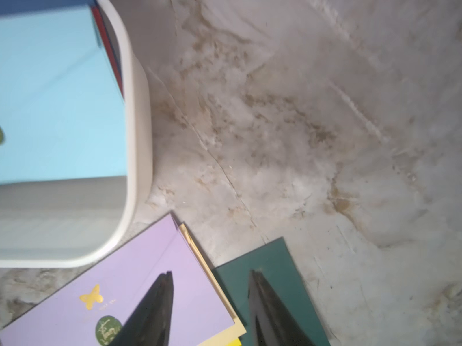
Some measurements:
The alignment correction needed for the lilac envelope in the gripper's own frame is 154 millimeters left and 131 millimeters down.
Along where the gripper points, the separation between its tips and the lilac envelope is 50 millimeters.
